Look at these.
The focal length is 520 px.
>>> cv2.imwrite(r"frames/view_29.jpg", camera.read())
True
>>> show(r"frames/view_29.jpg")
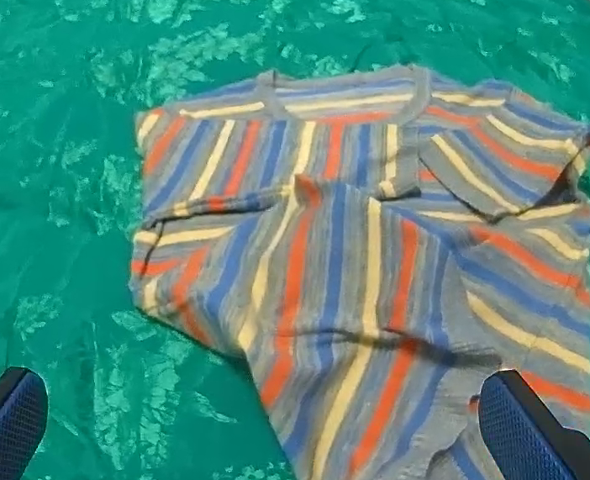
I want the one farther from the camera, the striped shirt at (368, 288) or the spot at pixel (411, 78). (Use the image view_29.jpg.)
the spot at pixel (411, 78)
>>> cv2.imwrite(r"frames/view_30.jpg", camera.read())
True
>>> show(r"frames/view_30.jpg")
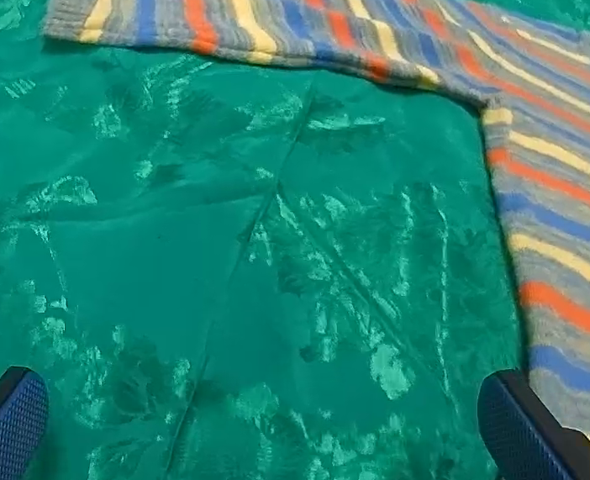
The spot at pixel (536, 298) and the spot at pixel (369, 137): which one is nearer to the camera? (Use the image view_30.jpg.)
the spot at pixel (536, 298)
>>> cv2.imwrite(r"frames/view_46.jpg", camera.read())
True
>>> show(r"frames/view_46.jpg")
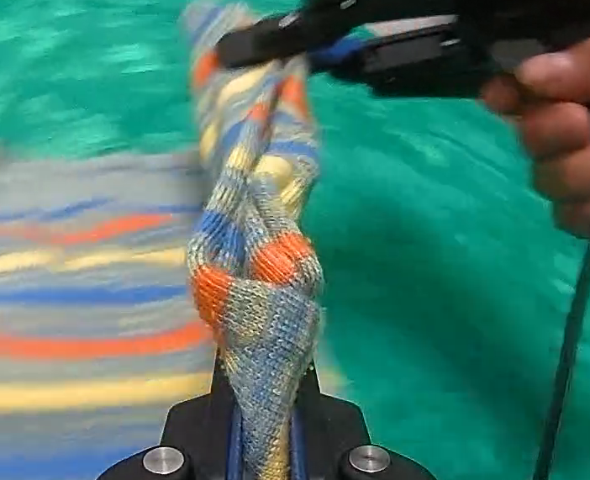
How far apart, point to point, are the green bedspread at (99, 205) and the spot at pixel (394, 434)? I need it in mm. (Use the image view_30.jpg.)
121 millimeters
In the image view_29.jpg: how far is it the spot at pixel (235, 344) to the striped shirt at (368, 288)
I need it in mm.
96 millimeters
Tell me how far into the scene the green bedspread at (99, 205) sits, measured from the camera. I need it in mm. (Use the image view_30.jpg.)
167 millimeters
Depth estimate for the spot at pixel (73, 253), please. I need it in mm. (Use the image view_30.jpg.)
155 millimeters
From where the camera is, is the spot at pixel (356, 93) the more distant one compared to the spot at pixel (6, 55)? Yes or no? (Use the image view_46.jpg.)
yes
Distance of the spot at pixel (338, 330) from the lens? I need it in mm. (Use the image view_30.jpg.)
162 millimeters
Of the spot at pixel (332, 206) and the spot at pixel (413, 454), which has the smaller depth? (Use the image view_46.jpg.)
the spot at pixel (413, 454)
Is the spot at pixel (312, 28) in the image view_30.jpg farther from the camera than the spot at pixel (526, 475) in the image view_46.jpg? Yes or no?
yes
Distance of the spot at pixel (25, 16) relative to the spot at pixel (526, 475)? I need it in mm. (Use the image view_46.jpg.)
629 millimeters
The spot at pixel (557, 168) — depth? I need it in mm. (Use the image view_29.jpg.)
407 millimeters
